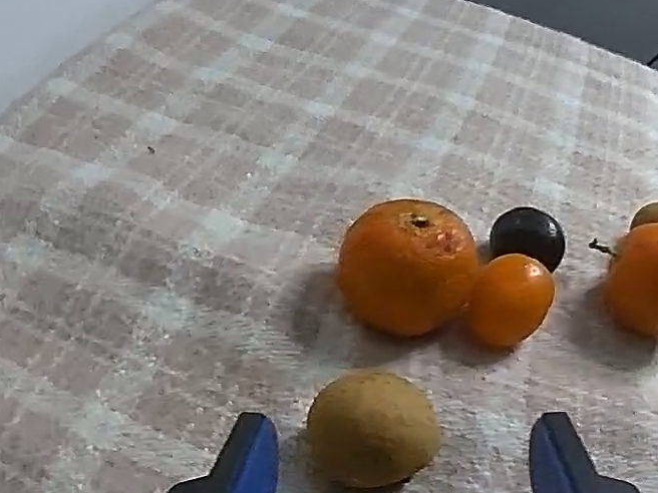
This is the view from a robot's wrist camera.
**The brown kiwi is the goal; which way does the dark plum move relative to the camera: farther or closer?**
Closer.

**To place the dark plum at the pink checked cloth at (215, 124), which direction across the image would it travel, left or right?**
Left.

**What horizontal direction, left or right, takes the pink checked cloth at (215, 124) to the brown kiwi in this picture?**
Right.

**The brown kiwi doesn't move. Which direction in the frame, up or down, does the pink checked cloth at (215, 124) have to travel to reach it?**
Down.

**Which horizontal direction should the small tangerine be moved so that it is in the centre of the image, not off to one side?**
Left.

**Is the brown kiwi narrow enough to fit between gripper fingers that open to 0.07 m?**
Yes.

